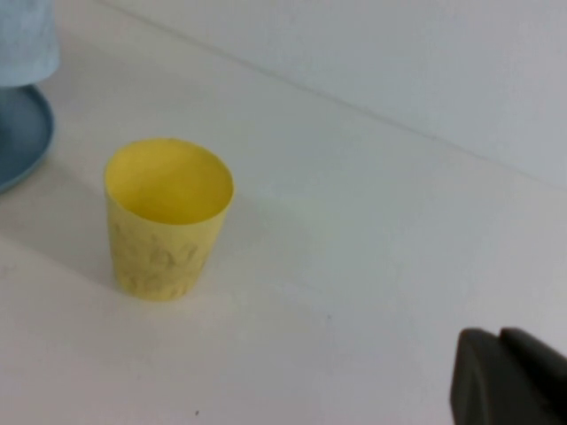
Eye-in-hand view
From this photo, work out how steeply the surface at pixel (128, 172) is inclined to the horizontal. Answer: 82 degrees.
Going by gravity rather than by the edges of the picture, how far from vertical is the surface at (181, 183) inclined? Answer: 6 degrees.
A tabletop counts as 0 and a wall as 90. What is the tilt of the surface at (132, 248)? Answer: 82 degrees.
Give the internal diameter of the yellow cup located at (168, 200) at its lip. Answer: 7.3cm.
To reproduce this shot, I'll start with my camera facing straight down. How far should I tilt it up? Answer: 48 degrees.
